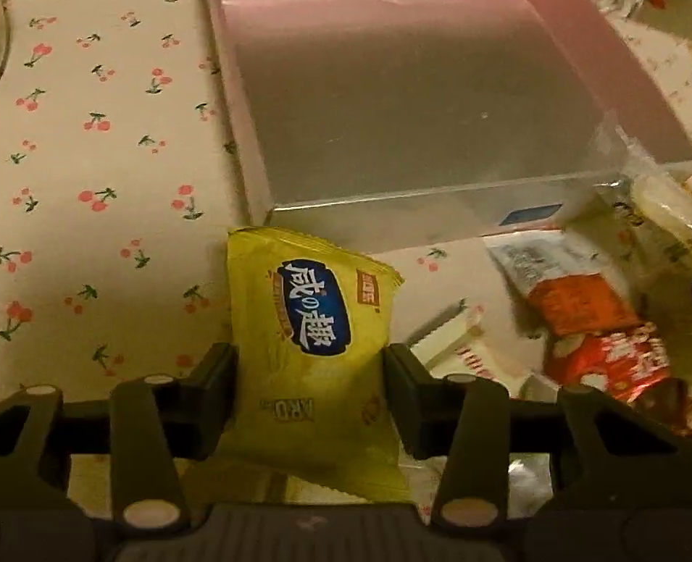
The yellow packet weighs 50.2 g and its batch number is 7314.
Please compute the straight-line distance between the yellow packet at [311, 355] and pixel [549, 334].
13.4 cm.

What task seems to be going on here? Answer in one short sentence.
A gripper seems to be picking up a packaged snack, perhaps to put it in the box.

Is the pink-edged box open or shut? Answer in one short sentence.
The box is open.

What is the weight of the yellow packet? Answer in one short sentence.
The yellow packet weighs 50.2 g.

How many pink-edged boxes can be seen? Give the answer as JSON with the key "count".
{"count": 1}

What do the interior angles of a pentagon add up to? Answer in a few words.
540 degrees

